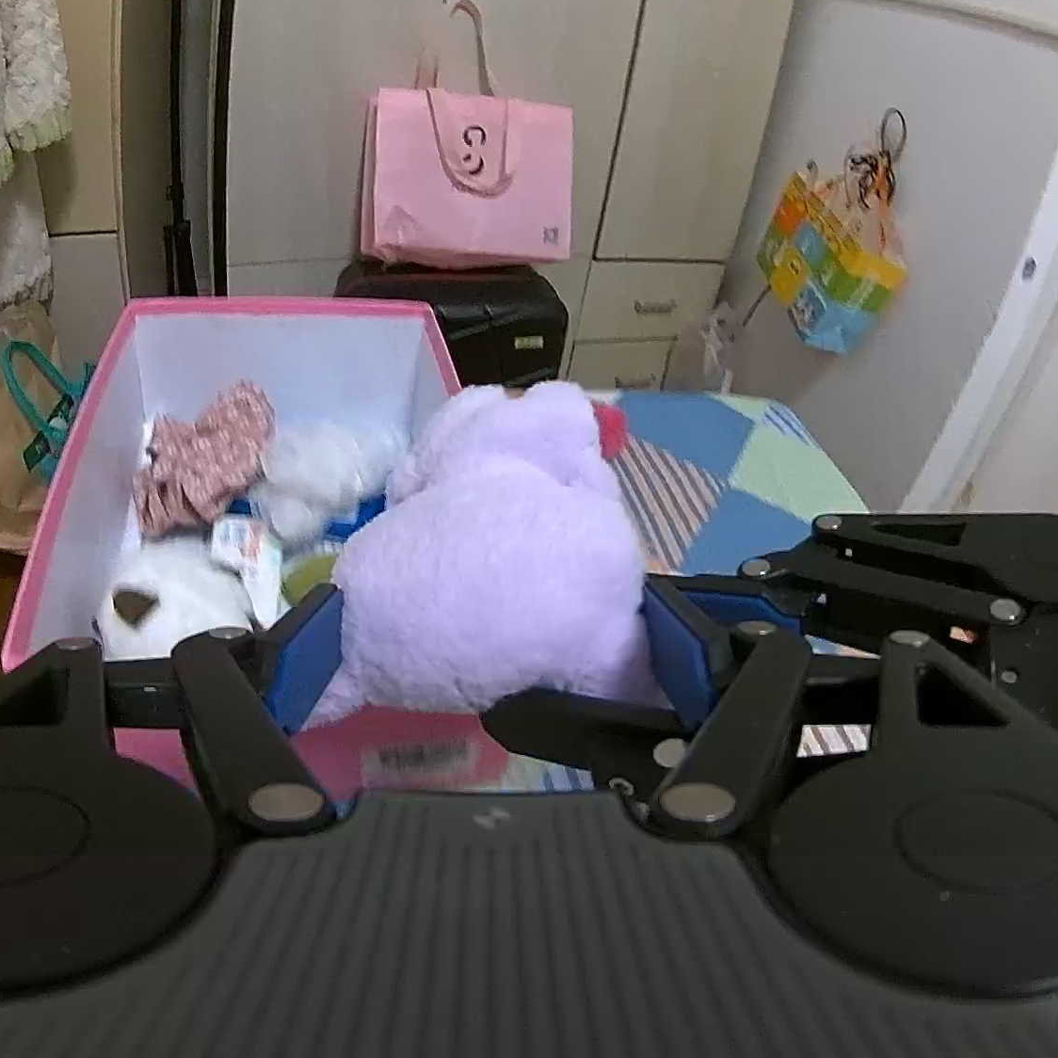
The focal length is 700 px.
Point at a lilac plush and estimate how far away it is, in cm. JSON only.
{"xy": [497, 578], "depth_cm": 14.3}
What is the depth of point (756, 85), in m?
1.202
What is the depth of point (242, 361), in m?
0.460
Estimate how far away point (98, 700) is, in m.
0.074
